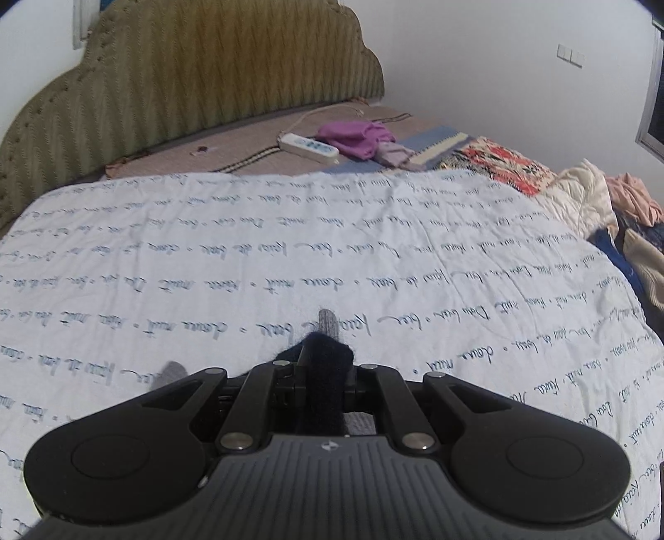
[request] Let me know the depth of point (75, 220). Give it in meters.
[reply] 0.428
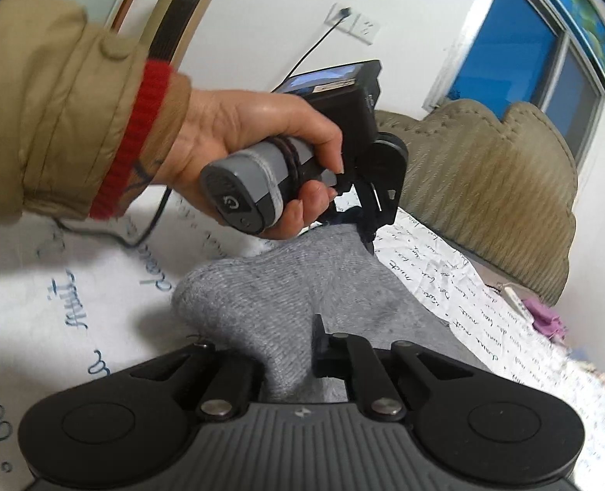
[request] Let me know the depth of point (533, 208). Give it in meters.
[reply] 1.081
